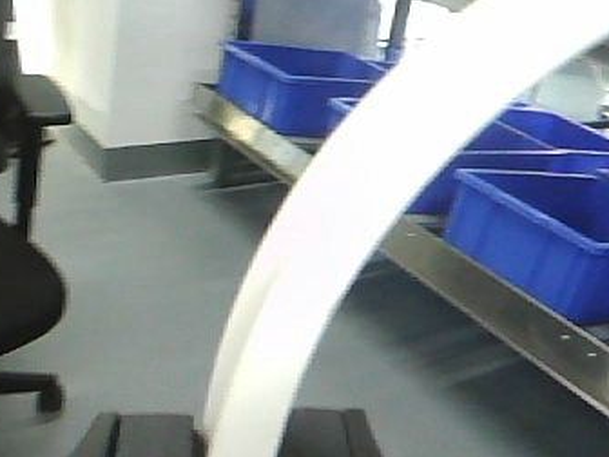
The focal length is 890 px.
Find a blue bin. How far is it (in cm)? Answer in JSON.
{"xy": [582, 242], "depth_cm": 142.9}
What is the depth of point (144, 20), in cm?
255.8
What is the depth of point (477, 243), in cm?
172.7
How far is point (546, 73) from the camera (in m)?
0.080
